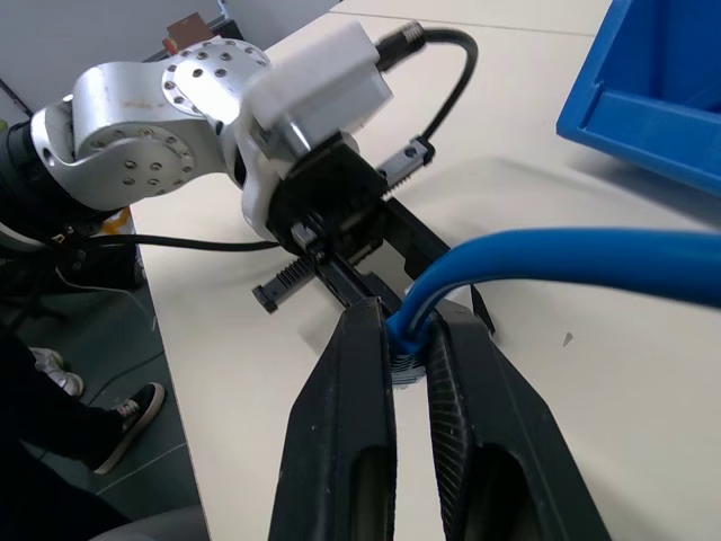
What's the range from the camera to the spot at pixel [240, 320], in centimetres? 26.5 centimetres
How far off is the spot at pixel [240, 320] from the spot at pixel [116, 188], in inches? 3.9 inches
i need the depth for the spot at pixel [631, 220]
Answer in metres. 0.214 metres
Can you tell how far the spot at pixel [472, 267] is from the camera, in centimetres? 6.1 centimetres
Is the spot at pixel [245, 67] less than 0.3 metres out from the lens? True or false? True
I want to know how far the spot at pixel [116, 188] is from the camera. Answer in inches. 8.9 inches
